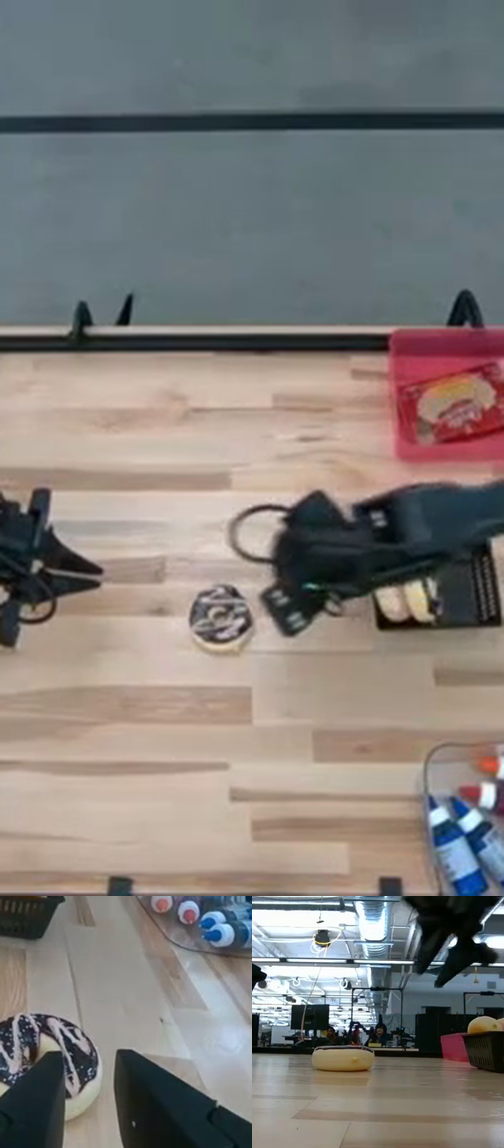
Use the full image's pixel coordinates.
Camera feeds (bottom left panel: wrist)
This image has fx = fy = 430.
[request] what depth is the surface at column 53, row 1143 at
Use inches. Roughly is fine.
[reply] Approximately 3 in.
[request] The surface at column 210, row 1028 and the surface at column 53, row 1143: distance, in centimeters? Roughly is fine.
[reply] Estimated: 35 cm.
